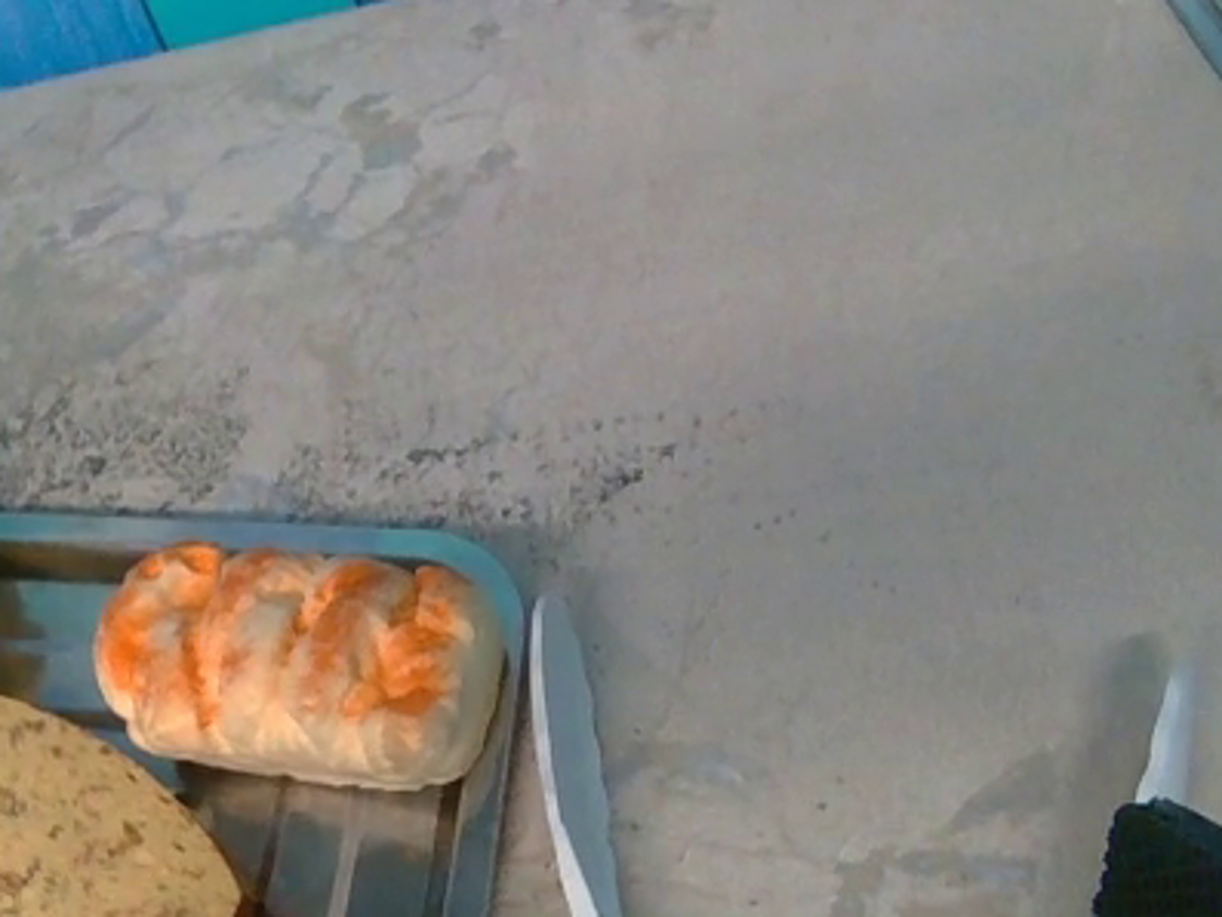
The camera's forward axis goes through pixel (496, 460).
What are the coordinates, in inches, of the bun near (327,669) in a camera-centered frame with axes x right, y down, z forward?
(-1.7, 2.1, 12.0)
